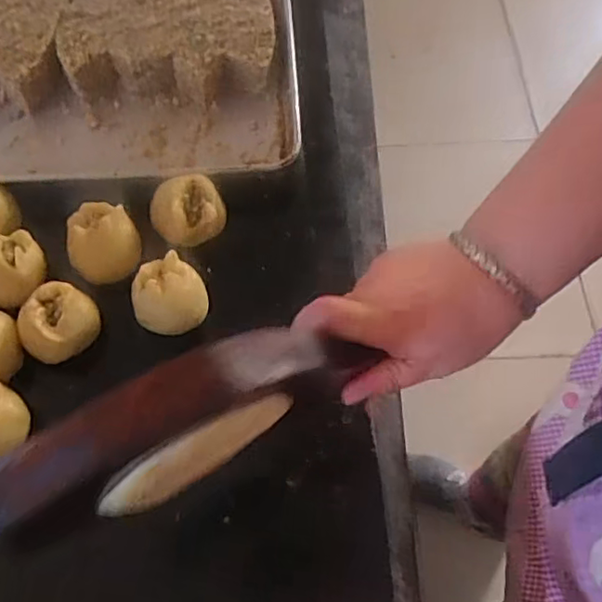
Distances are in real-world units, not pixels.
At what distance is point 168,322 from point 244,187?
197 mm

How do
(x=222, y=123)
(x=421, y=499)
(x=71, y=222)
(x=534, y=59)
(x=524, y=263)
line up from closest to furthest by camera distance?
(x=524, y=263)
(x=71, y=222)
(x=222, y=123)
(x=421, y=499)
(x=534, y=59)

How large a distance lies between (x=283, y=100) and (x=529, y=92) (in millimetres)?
1656

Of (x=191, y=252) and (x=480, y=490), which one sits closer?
(x=191, y=252)

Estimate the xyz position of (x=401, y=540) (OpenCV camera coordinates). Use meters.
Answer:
(0.089, 0.214, 0.543)

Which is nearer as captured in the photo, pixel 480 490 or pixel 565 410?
pixel 565 410

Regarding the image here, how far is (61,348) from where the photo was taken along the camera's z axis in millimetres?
541

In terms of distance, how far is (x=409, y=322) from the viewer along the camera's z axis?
0.347m

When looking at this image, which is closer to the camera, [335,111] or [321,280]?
[321,280]

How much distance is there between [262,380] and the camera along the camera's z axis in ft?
0.926

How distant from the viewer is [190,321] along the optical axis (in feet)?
1.862

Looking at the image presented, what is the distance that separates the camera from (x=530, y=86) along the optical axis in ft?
6.896

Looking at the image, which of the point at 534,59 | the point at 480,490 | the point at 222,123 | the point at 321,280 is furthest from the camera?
the point at 534,59

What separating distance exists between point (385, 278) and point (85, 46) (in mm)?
510

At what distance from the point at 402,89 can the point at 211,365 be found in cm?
187.2

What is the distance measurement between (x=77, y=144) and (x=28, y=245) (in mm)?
175

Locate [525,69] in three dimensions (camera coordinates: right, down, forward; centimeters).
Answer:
(73.4, -76.6, 209.1)

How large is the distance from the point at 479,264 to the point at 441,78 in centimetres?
181.4

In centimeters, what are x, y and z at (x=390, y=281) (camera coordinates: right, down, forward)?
(5.3, -1.1, 36.7)

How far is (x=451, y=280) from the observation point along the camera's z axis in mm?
357

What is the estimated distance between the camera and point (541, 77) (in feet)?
6.923

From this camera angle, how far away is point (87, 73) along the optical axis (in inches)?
26.80

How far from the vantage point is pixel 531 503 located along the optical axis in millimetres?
615
